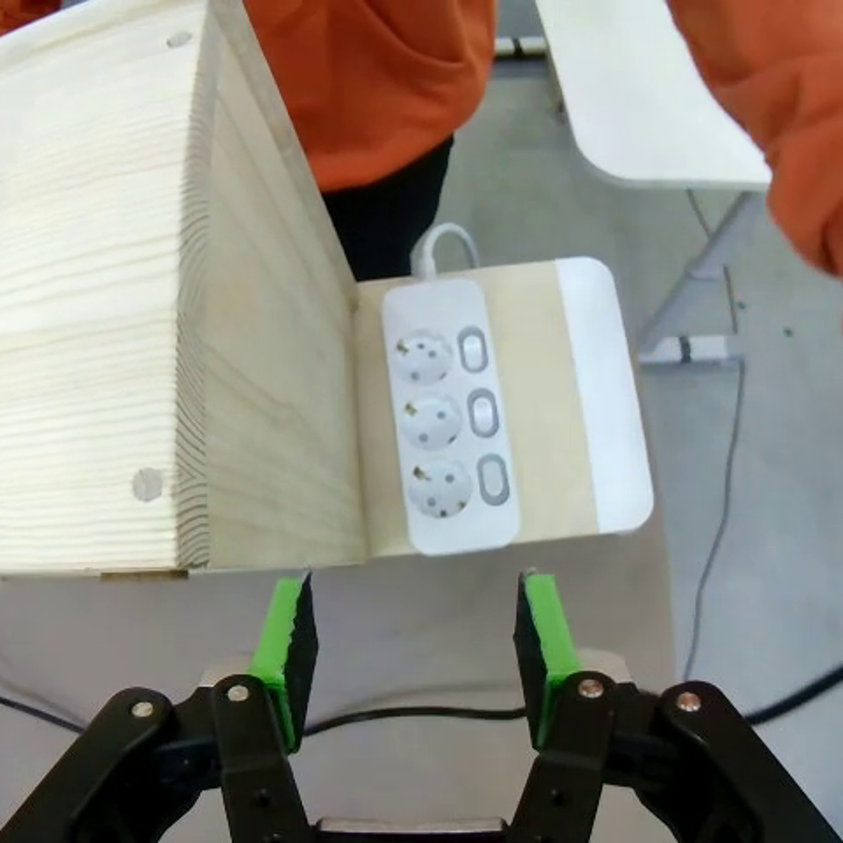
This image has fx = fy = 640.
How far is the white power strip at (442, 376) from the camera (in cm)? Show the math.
Physical size: about 17.8 cm
Edge pixels: (429, 281), (468, 550)
Apparent size = sqrt((468 - 429)^2 + (550 - 281)^2) = 272 px
Distance = focal length * physical size / apparent size = 640 * 17.8 / 272 = 41.9 cm
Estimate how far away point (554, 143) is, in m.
1.56
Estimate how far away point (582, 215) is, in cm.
151.0
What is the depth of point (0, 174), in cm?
16.5
